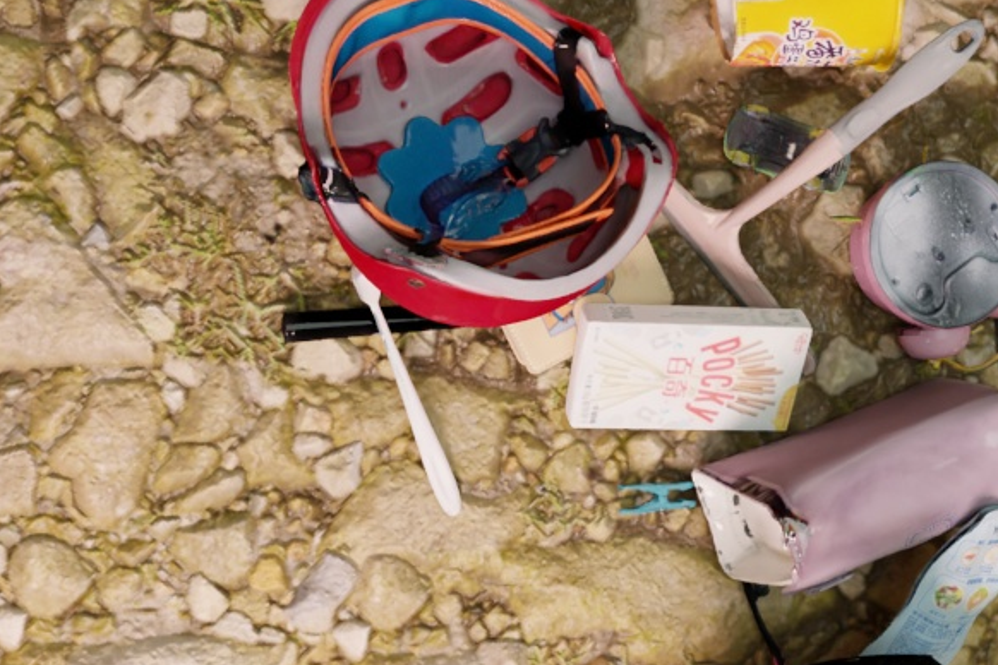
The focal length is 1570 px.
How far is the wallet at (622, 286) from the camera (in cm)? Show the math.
Opposite edges: (512, 353), (662, 268)
Actual size ~ 11.6 cm
Apparent size = sqrt((662 - 512)**2 + (353 - 268)**2) = 172 px
Depth = focal length * actual size / apparent size = 1570 * 11.6 / 172 = 105.9 cm
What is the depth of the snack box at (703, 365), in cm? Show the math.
Opposite edges: (571, 365), (803, 373)
Actual size ~ 15.6 cm
Apparent size = sqrt((803 - 571)**2 + (373 - 365)**2) = 232 px
Depth = focal length * actual size / apparent size = 1570 * 15.6 / 232 = 105.6 cm
